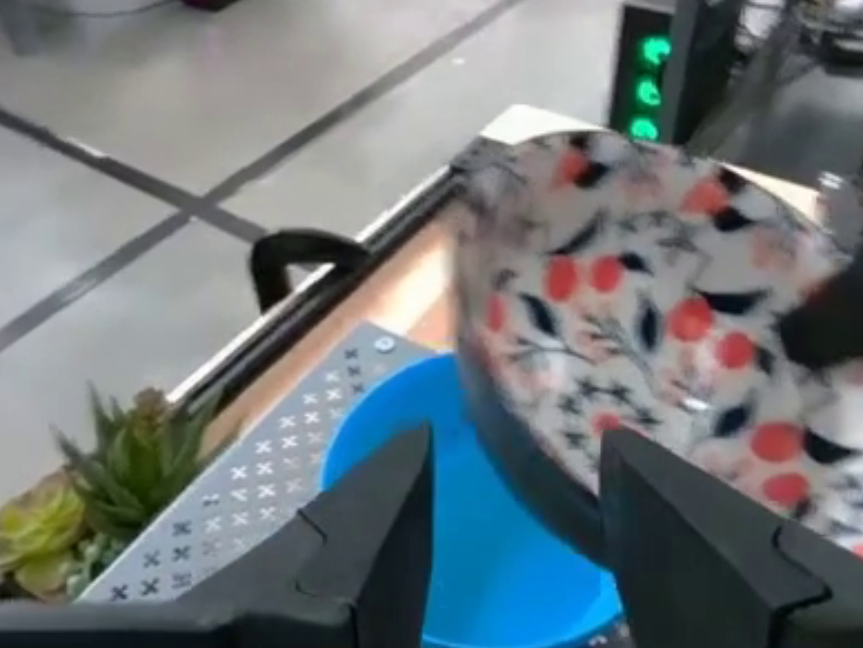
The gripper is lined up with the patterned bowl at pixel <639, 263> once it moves 39 millimetres to the right and 6 millimetres up.
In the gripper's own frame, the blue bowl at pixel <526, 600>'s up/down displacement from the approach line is 121 millimetres down.
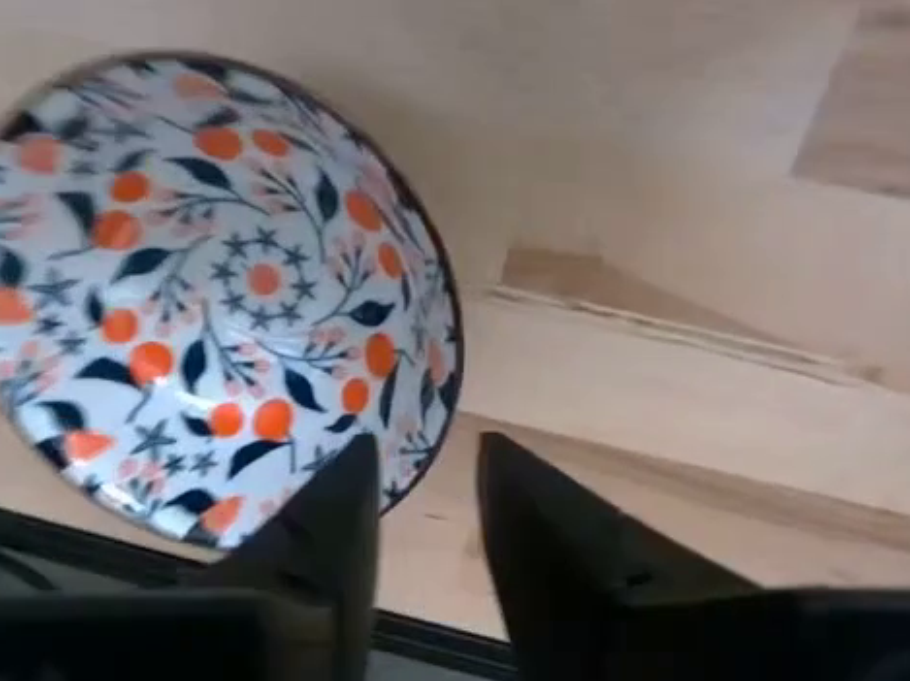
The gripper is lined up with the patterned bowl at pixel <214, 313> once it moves 57 millimetres to the left and 1 millimetre up.
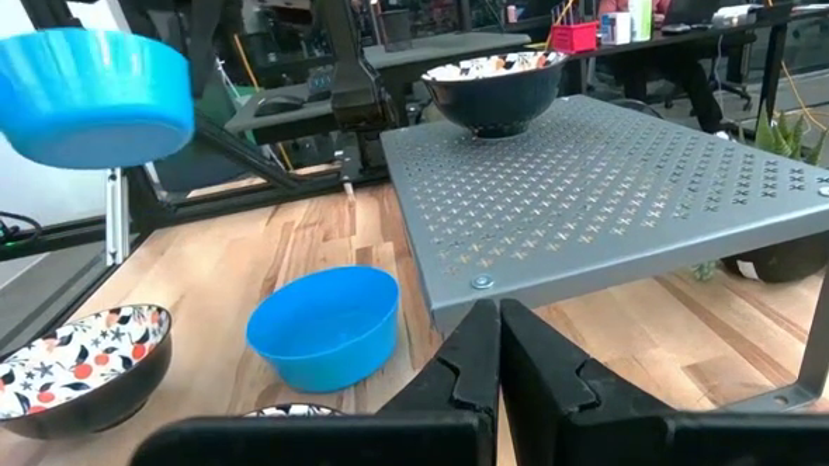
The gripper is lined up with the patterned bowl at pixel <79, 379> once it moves 316 millimetres to the left and 179 millimetres down.
